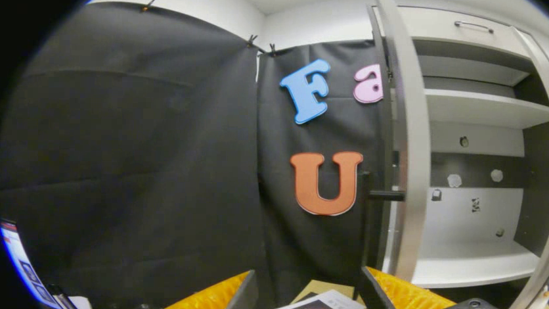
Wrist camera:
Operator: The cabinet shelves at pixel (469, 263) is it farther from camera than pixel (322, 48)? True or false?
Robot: false
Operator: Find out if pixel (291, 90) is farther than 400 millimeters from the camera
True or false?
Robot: true
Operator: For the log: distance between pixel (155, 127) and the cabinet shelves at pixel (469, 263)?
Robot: About 1040 millimeters, straight-line.
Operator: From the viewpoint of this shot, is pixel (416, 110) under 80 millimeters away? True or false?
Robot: false
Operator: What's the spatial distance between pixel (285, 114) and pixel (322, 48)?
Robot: Around 464 millimeters, point to point.
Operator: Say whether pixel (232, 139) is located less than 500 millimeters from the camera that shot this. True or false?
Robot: false
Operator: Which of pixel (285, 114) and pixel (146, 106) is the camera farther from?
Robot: Pixel (285, 114), by depth.
